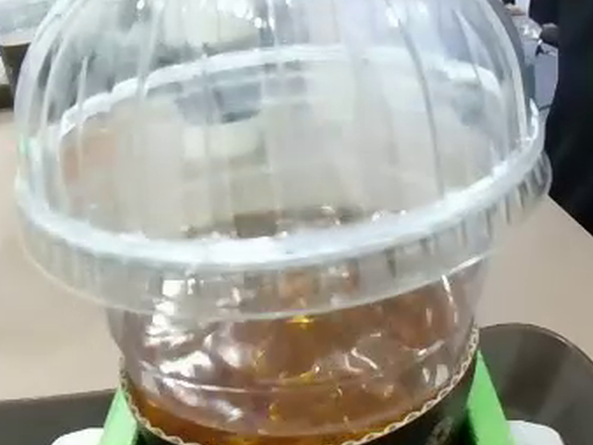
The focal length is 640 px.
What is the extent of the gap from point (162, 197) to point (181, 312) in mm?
16

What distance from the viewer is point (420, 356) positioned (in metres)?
0.098

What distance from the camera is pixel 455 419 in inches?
4.26

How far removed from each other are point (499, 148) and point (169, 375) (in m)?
0.063

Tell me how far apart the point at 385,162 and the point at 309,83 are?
1.4cm

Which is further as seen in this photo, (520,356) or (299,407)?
(520,356)

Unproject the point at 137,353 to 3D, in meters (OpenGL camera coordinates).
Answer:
(-0.026, -0.022, -0.101)

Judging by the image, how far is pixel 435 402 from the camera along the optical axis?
101mm

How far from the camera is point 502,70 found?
0.299 feet

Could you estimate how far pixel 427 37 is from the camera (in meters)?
0.085

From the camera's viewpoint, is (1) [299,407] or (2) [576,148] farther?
(2) [576,148]

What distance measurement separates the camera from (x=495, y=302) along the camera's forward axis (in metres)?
0.303

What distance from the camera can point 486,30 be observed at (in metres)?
0.091

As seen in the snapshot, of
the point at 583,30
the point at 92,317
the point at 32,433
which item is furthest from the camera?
the point at 583,30

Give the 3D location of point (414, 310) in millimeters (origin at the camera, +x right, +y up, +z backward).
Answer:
(18, -13, -95)

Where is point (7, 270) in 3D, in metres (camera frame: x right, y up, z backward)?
(-0.174, -0.030, -0.357)

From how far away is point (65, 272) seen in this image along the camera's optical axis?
0.292 ft

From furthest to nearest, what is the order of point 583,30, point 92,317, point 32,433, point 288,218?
point 583,30
point 92,317
point 32,433
point 288,218

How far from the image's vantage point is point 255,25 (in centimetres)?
8.2

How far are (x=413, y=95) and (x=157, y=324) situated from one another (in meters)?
0.051

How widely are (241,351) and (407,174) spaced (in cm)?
3.6

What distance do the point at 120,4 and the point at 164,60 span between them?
1.2cm

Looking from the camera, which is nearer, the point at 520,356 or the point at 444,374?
the point at 444,374
